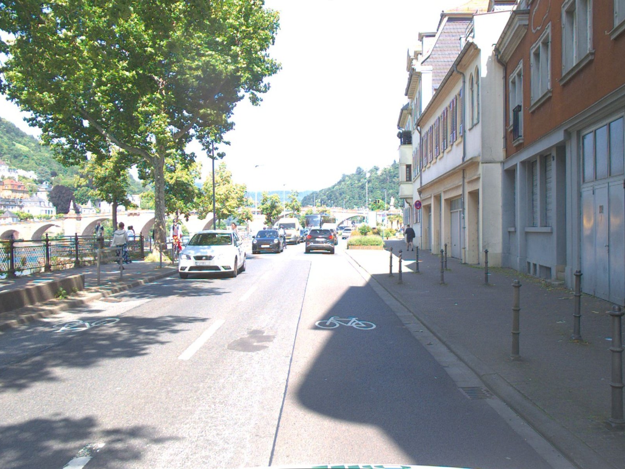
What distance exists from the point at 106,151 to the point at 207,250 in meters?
15.3

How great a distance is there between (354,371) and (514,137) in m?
16.1

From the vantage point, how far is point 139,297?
14.6 metres

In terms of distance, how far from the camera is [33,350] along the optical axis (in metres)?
8.26

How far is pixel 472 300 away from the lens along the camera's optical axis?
12446 millimetres

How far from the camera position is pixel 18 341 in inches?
359

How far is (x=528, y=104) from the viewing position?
18.6 m

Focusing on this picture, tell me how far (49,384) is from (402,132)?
46.9 meters

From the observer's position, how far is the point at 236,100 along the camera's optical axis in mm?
30278

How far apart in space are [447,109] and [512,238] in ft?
34.6

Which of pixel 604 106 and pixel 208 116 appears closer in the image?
pixel 604 106

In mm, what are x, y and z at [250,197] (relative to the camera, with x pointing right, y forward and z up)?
(-7579, 77758, 4355)

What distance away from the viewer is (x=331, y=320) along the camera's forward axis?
1044 cm

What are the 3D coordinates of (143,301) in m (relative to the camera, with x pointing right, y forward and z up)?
(-3.57, 13.42, -1.34)

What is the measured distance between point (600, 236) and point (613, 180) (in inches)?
51.6

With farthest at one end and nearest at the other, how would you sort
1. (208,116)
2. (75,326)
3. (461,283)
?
(208,116) > (461,283) > (75,326)

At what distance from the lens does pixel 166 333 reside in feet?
30.3

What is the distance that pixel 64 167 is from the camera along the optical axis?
97.6 ft

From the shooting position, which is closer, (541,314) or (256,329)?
(256,329)

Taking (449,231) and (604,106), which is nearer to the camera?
(604,106)

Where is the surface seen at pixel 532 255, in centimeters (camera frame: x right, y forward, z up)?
(650, 1851, -60)

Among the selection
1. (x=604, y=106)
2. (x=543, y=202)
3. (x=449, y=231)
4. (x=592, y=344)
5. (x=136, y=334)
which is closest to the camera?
(x=592, y=344)

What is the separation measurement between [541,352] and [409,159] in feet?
146
